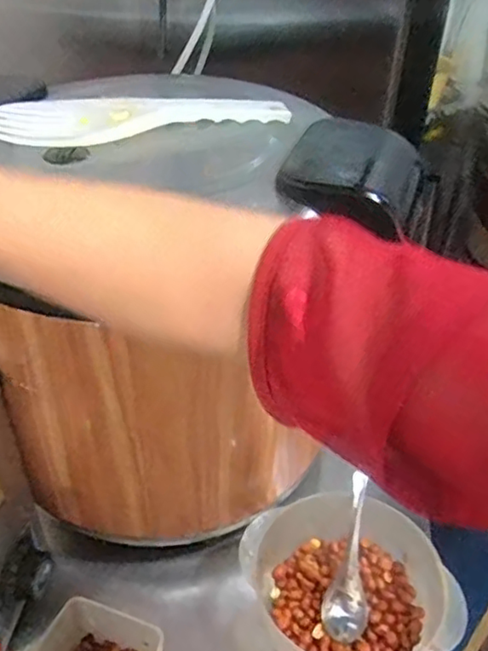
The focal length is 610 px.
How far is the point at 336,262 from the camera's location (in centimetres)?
26.0

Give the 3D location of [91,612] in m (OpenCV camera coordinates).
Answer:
(-0.133, 0.251, 0.534)

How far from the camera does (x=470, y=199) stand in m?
0.540

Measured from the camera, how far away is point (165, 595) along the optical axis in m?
0.591

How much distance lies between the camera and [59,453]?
1.676 feet

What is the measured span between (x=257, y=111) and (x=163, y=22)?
298 millimetres

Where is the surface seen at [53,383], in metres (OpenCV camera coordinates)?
(-0.143, 0.043, 0.457)

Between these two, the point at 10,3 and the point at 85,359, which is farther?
the point at 10,3

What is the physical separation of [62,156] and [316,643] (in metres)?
0.465

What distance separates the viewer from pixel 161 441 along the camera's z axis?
48.2 centimetres

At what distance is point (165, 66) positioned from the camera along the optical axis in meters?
0.795

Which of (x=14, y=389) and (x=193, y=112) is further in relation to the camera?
(x=193, y=112)

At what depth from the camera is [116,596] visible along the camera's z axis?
0.571 metres

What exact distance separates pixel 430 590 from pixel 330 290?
41.6cm

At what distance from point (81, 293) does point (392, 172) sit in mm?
339

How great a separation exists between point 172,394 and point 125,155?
19.6 centimetres

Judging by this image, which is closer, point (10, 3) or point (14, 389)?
point (14, 389)

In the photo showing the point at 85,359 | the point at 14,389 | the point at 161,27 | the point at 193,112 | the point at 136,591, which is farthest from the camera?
the point at 161,27

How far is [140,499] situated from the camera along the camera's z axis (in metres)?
0.528

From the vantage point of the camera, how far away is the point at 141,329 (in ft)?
0.969

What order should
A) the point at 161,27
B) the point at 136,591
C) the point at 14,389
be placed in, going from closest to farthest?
the point at 14,389 < the point at 136,591 < the point at 161,27

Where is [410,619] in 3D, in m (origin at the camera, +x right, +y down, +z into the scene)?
(0.147, 0.261, 0.544)

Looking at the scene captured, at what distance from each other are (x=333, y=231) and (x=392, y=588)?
430 millimetres
